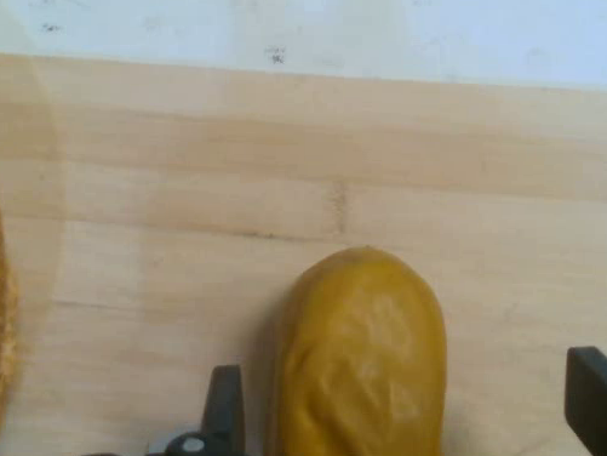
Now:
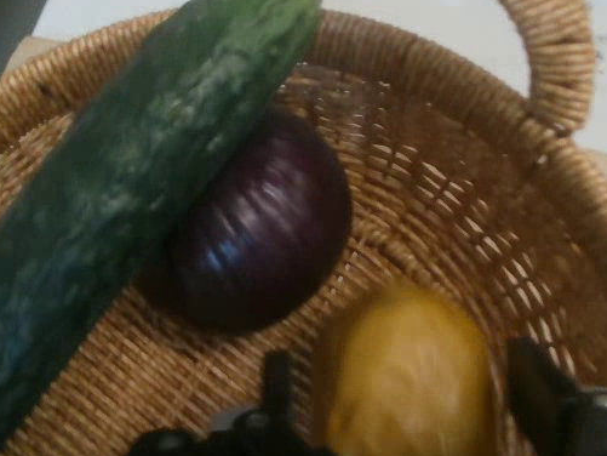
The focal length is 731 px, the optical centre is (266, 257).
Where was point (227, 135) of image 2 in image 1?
out of view
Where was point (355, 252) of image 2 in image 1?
out of view
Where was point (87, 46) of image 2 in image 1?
out of view
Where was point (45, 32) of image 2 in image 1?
out of view
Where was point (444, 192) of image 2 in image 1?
out of view
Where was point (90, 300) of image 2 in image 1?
out of view
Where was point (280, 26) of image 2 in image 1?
out of view
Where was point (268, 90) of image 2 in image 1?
out of view
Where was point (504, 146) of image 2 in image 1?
out of view
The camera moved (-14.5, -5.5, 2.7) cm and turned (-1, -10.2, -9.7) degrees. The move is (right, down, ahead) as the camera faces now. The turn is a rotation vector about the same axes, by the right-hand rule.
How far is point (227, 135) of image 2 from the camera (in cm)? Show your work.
In image 1: out of view, so can't triangulate
Depth ≈ 20.5 cm
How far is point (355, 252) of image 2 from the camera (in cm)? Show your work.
In image 1: out of view, so can't triangulate
Depth ≈ 28.0 cm
